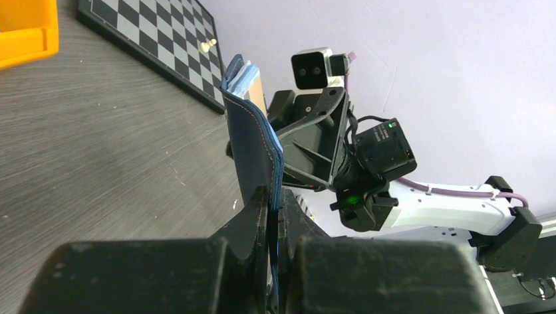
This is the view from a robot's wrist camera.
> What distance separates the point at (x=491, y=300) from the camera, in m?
0.030 metres
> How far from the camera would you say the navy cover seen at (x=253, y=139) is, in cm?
14.3 centimetres
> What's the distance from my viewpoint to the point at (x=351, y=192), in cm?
36.9 centimetres
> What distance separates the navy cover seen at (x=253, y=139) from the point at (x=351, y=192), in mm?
255 millimetres
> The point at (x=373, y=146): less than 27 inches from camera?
yes
